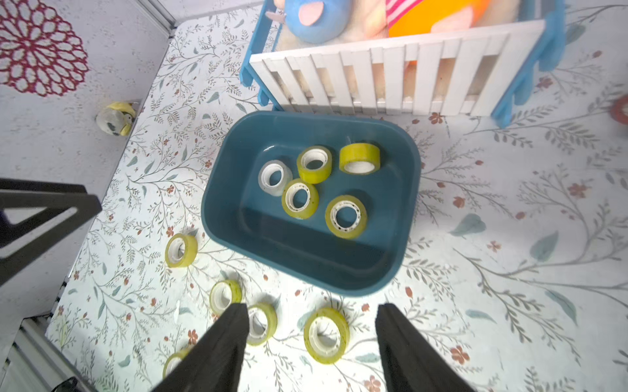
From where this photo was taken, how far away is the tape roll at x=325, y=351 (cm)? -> 23.6
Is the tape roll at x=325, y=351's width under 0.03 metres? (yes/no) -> No
